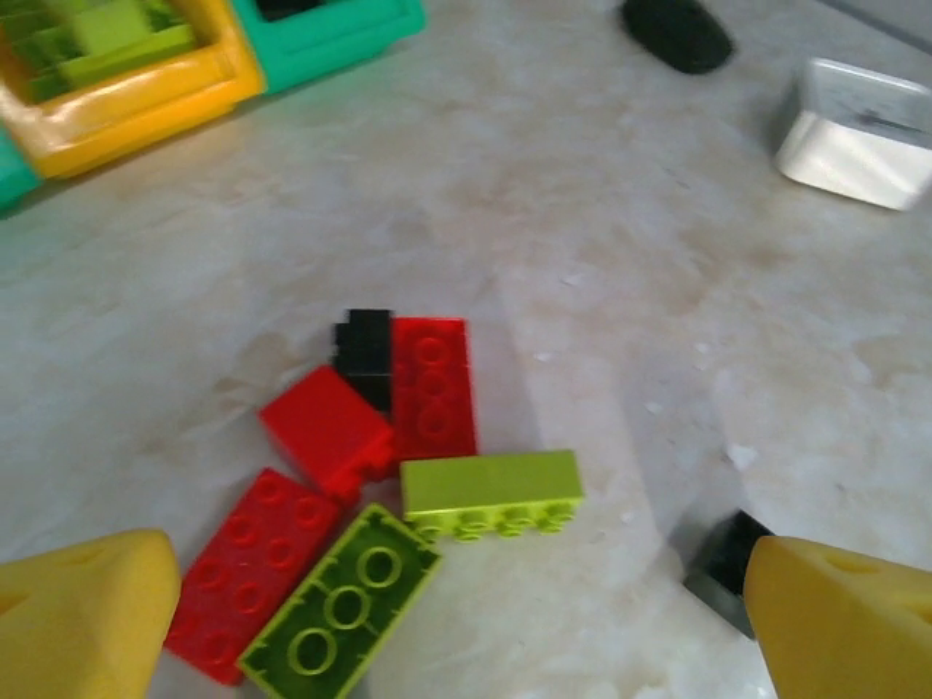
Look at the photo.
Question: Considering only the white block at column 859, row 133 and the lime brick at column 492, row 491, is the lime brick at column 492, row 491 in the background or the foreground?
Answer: the foreground

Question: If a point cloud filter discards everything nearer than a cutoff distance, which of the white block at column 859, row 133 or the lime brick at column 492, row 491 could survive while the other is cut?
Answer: the white block

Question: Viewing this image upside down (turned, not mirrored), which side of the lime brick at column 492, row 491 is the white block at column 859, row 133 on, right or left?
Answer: left

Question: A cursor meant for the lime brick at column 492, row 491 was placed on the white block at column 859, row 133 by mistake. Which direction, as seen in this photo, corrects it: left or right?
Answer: left

